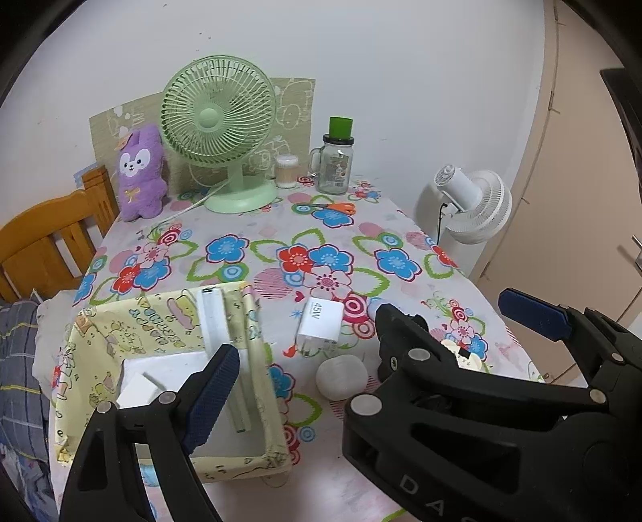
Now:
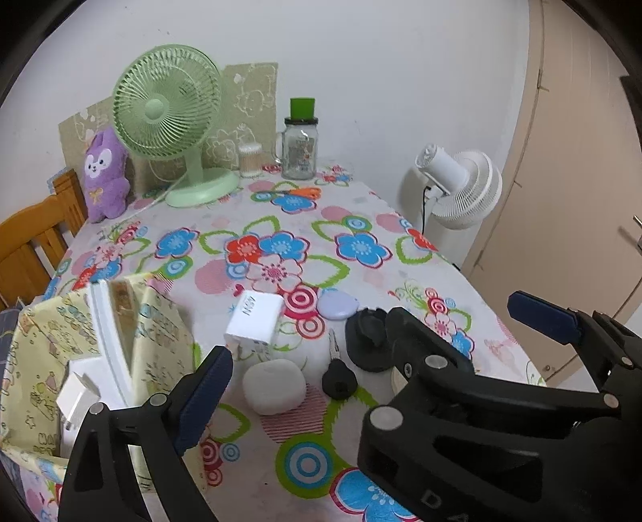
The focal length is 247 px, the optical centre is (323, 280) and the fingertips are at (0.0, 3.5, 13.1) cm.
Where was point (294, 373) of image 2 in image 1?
[359, 366]
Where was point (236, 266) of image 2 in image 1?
[292, 274]
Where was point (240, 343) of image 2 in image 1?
[310, 342]
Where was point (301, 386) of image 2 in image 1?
[364, 377]
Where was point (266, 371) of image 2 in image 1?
[337, 364]
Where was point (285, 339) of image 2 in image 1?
[345, 339]
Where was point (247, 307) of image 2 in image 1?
[315, 312]
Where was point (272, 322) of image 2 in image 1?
[338, 325]
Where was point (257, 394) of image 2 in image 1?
[329, 383]
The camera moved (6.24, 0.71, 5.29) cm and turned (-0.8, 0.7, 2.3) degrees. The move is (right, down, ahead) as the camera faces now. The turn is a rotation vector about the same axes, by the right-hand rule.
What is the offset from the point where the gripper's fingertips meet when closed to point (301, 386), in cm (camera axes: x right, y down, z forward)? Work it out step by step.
Same point in image 1: (364, 377)
Lens distortion: too large to triangulate
Depth by eye ≈ 18.8 cm
Right of the camera ≈ -1.8 cm
Down from the camera ≈ 8.6 cm
From the fingertips = (right, down, depth) - fingertips = (-1.8, 8.6, 18.8) - (0.0, 3.5, 13.1) = (-1.8, 5.1, 5.7) cm
Between the fingers? no
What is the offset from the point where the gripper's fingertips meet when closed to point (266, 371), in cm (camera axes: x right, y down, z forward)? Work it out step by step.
Same point in image 1: (337, 364)
Lens distortion: too large to triangulate
Depth by eye ≈ 19.1 cm
Right of the camera ≈ -4.7 cm
Down from the camera ≈ 7.5 cm
From the fingertips = (right, down, depth) - fingertips = (-4.7, 7.5, 19.1) - (0.0, 3.5, 13.1) = (-4.7, 4.0, 6.0) cm
Between the fingers? no
